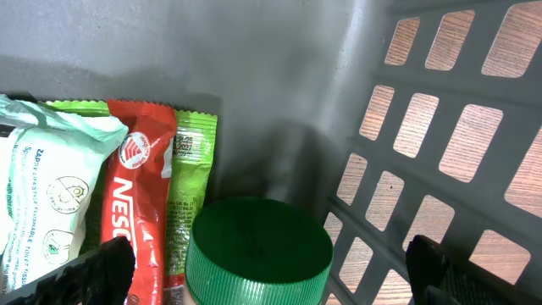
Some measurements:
Question: If the robot picked up the red packet near column 138, row 174, would it need to carry it left or right to reach the green lid near column 260, row 255?
Answer: right

Question: How should the gripper move sideways to line up with the green packet near column 196, row 124: to the left or to the right?
Answer: left

Question: In the photo, which way is toward the green packet near column 196, row 124 for the gripper, vertically speaking?
Answer: up

